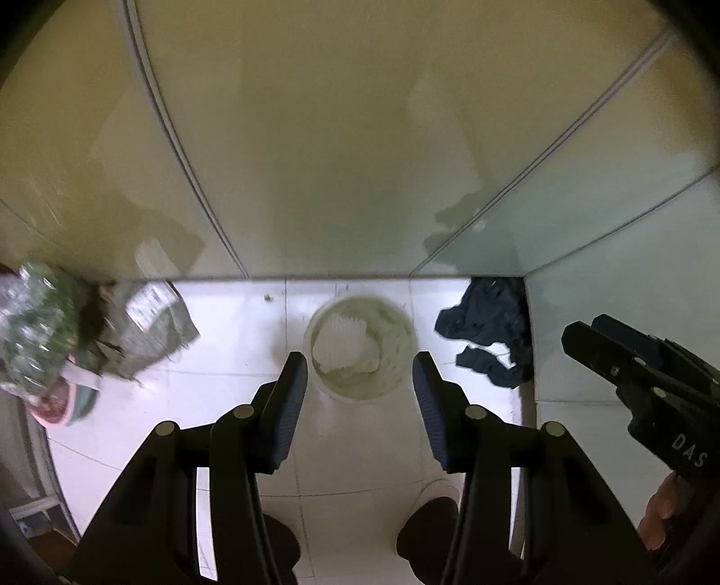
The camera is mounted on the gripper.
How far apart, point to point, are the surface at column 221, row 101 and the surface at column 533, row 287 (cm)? about 70.3 centimeters
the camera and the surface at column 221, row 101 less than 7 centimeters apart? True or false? false
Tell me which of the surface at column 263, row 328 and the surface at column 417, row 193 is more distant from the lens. the surface at column 263, row 328
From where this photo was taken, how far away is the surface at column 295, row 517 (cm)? about 43.2 centimeters
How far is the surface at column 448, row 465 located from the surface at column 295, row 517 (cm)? about 59.2 centimeters
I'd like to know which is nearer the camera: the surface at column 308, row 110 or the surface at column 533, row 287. the surface at column 308, row 110
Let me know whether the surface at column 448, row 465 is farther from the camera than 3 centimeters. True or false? true
